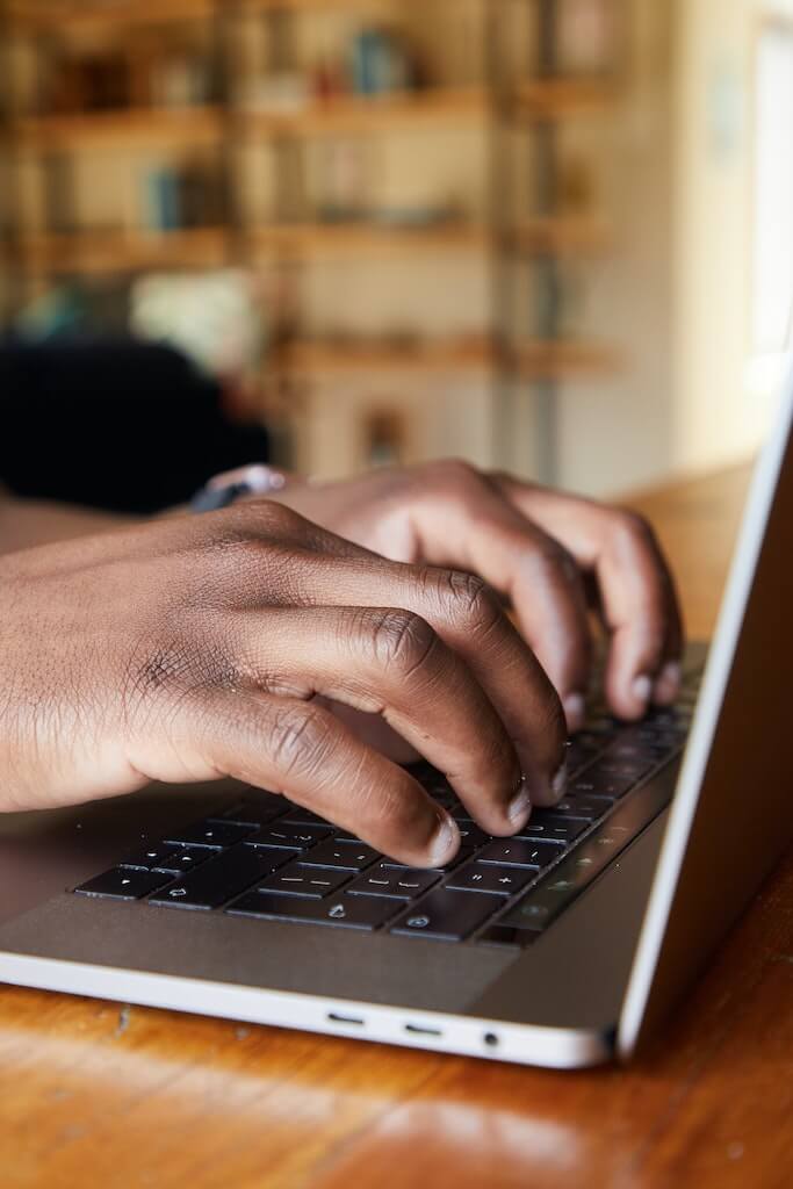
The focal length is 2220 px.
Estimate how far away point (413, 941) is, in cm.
53.6
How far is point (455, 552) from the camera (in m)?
0.813
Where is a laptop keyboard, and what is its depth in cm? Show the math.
Location: (411, 899)
Endpoints: (73, 890), (668, 799)
Size in the image = sqrt((668 - 73)^2 + (890 - 799)^2) = 602 px
Physical size: about 16.0 cm
Distance from the camera = focal length * physical size / size in the image = 2220 * 16.0 / 602 = 59.0 cm
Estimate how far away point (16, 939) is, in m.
0.551
